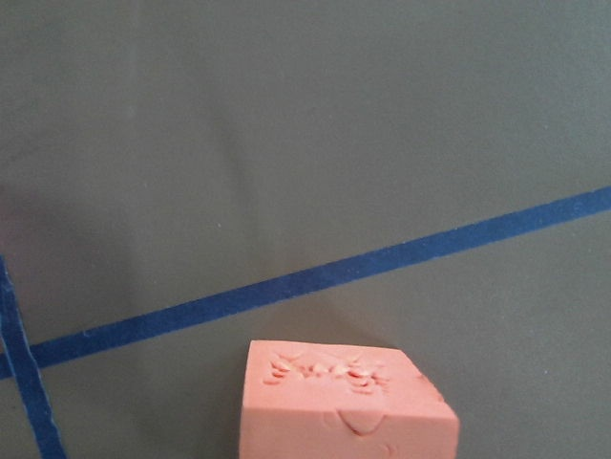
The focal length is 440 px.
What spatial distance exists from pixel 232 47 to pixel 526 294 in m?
0.156

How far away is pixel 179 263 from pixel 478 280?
0.122 m

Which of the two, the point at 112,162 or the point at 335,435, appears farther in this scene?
the point at 112,162

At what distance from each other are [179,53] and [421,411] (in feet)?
0.491

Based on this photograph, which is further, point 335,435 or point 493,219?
point 493,219

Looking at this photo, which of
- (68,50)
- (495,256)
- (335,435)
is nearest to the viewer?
(335,435)

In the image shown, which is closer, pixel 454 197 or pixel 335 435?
pixel 335 435

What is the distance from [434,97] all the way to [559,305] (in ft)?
0.338

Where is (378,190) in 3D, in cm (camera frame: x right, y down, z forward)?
(2.9, -1.7, 17.9)

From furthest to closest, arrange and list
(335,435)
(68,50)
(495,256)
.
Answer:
1. (495,256)
2. (68,50)
3. (335,435)

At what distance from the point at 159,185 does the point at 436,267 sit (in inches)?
4.53

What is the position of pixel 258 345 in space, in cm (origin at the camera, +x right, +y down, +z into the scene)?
(-1.8, 4.4, 17.1)

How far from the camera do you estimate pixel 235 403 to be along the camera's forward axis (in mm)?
178

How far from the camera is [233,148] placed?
0.172 m

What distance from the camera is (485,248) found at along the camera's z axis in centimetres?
18.4

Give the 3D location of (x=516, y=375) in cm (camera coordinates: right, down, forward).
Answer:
(8.9, 6.1, 18.9)

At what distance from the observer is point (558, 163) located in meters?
0.185

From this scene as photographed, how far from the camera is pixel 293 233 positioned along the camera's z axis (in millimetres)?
176

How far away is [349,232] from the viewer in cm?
17.9

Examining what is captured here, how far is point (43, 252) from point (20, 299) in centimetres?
2.0

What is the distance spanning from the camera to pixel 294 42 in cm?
17.2

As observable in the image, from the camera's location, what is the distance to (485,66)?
0.180m

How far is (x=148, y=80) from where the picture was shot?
0.551 ft
